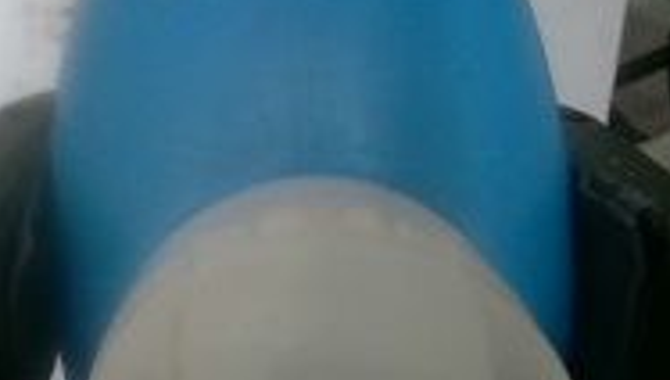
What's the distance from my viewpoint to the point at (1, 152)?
8.3 cm
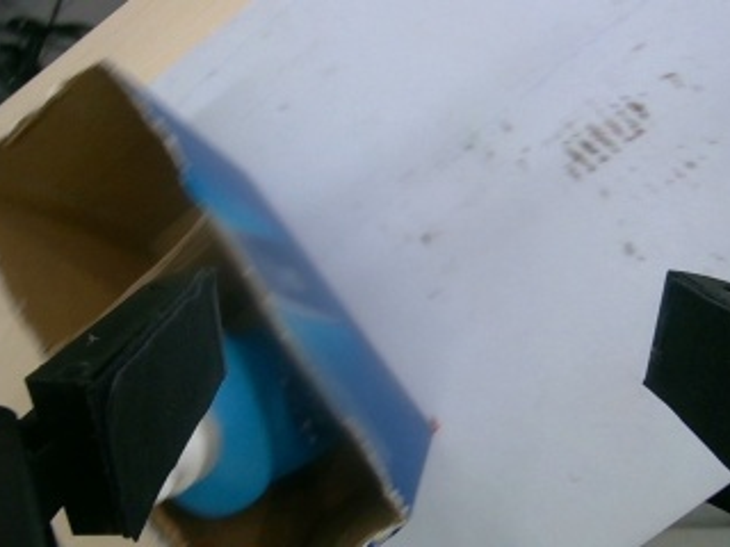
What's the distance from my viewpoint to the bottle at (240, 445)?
19.9 cm
